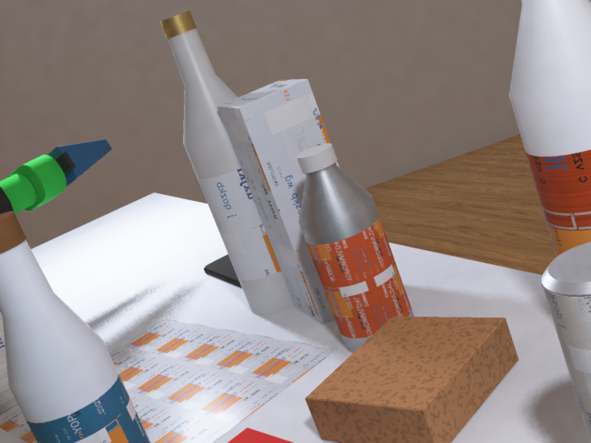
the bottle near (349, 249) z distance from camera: 26 inches.
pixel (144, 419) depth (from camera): 29 inches.
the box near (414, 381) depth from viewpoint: 22 inches.
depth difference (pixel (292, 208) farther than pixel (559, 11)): 11 inches.
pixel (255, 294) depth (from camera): 34 inches.
